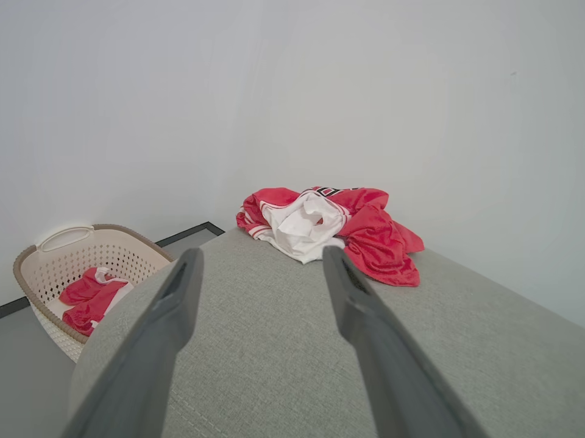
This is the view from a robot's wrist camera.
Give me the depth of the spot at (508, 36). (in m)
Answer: 0.558 m.
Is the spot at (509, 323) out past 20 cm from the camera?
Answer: Yes.
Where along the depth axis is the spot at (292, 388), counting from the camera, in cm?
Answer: 26.0 cm.
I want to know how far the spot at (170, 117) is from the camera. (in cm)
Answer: 69.9 cm.
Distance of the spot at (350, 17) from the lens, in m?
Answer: 0.655 m.
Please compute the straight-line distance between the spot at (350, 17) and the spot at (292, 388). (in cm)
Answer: 72.2 cm.
